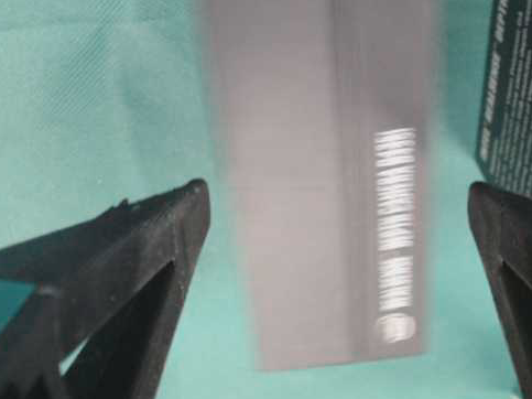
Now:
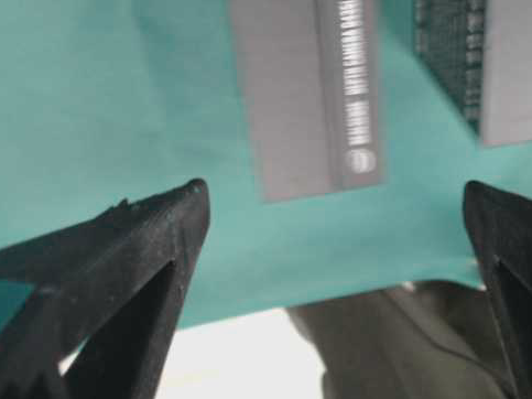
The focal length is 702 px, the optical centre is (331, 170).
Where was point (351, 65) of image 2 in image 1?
[391, 213]
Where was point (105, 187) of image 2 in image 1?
hidden
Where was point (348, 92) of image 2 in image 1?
[383, 246]
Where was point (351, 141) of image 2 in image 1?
[384, 306]
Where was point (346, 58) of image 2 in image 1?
[383, 205]
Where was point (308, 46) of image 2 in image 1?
[335, 186]
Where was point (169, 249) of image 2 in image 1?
on the gripper
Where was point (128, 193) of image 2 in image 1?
hidden
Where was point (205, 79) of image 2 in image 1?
[209, 170]
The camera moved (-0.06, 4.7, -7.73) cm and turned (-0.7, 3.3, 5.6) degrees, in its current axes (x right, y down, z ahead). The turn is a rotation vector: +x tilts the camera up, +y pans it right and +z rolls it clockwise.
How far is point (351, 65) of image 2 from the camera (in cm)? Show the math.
Match in image 1: (391, 213)
Lens distortion: small
Without the rotation = (391, 213) rotated by (0.7, -3.3, -5.6) degrees = (354, 200)
Parallax in y = 200 - 65 = 135 px
Pixels from centre = 200 - 170 = 30 px
Depth = (focal length * move down - pixels from centre * move ahead) / parallax = (702 * 4.7 - 30 * (-7.73)) / 135 = (3299.4 - (-231.9)) / 135 = 3531.3 / 135 = 26.2 cm
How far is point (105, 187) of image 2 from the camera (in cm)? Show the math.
Match in image 1: hidden, so can't triangulate
Estimated depth ~ 36.8 cm
